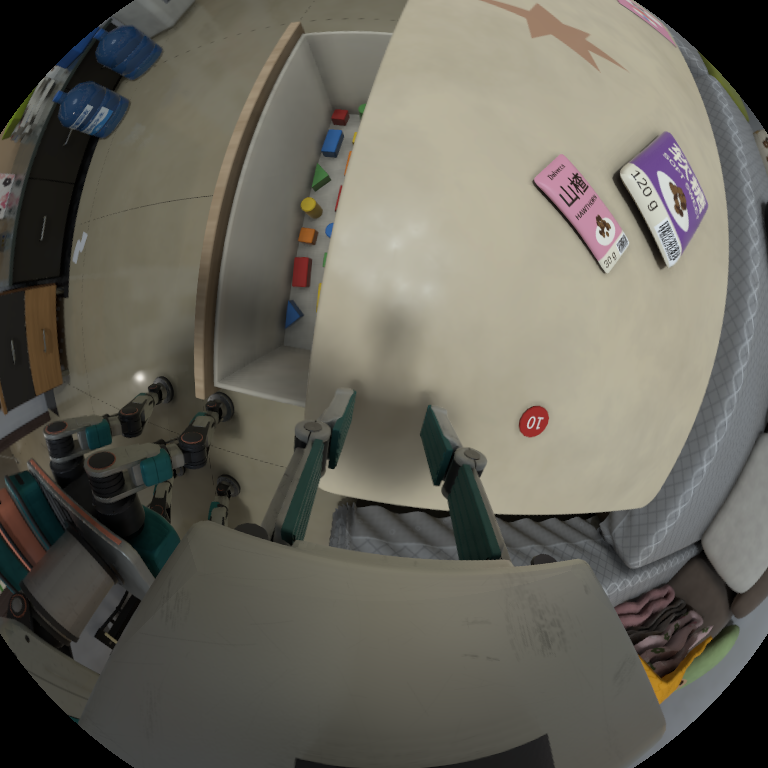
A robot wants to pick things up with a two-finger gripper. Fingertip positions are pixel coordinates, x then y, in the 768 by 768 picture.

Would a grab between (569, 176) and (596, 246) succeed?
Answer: No

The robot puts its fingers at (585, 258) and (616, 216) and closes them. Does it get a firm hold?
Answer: Yes

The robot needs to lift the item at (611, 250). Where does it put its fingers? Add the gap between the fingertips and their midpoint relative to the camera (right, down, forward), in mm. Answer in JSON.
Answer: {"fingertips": [[567, 234], [601, 193]], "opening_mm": 78, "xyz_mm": [197, -167, 181]}

